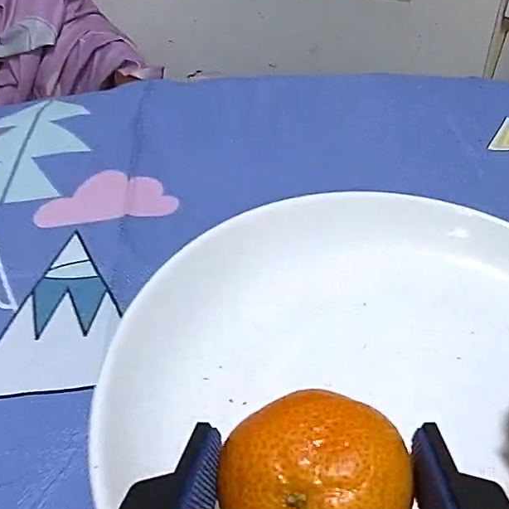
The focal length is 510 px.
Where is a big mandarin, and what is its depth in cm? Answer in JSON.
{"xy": [315, 481], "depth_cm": 9.9}
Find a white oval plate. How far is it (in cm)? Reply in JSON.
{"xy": [421, 308], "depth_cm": 24.2}
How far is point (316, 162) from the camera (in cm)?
33.0
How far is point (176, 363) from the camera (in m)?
0.186
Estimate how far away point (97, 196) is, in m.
0.278
